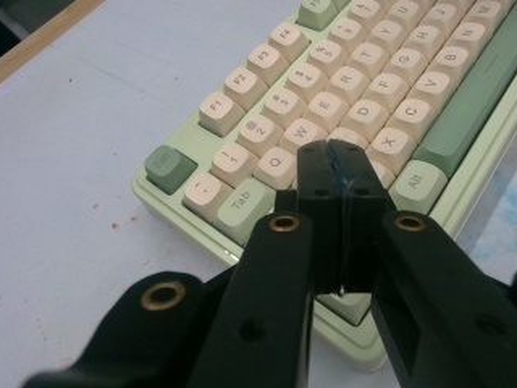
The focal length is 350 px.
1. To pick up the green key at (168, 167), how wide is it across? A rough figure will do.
Approximately 2 cm.
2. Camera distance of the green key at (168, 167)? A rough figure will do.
Approximately 16 cm.
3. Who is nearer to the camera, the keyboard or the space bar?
The space bar.
